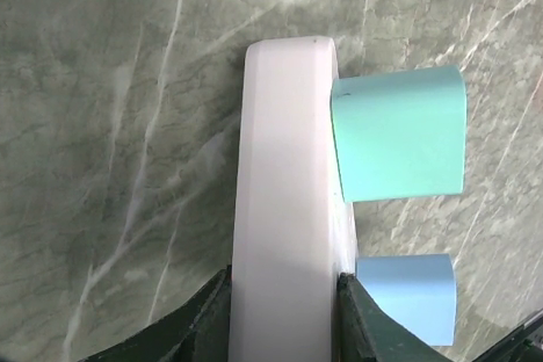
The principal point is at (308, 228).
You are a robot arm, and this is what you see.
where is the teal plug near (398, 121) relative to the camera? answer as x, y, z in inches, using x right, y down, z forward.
(1.1, -1.3, 5.6)
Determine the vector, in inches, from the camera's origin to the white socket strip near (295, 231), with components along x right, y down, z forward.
(-0.1, 0.0, 5.2)
